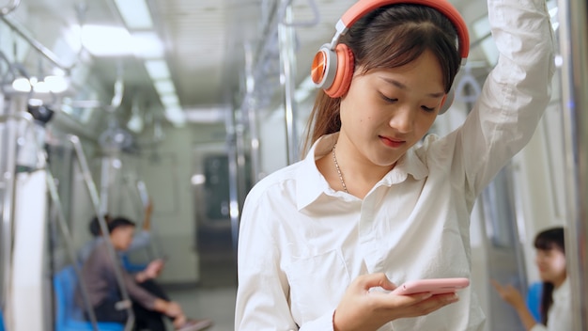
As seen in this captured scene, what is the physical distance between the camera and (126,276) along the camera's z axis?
5.12m

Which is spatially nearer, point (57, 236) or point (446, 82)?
point (446, 82)

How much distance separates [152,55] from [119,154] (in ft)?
6.09

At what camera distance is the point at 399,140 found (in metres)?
0.96

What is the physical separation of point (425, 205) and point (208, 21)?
13.1 ft

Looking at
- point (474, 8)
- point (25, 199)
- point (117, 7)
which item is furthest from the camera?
point (117, 7)

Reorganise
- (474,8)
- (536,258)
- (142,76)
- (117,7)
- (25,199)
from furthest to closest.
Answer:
(142,76), (117,7), (25,199), (536,258), (474,8)

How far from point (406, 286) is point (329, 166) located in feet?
1.27

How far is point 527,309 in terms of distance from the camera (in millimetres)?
2865

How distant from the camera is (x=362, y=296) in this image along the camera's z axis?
0.86 meters

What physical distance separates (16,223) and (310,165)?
2.87 m

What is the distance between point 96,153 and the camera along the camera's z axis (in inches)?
275

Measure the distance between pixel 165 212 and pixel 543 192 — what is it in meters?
5.76

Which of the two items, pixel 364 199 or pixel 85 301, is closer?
pixel 364 199

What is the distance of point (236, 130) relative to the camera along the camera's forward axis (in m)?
7.55

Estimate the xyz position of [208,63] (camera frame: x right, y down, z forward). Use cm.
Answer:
(-91, -107, 626)

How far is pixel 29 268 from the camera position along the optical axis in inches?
133

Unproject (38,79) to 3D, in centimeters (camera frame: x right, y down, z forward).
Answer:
(-157, -53, 367)

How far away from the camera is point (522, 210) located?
3148 mm

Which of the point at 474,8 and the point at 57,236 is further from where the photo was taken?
the point at 57,236

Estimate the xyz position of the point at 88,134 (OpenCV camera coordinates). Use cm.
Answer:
(-234, -35, 676)

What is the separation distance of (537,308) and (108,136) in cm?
530

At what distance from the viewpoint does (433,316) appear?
3.26 feet
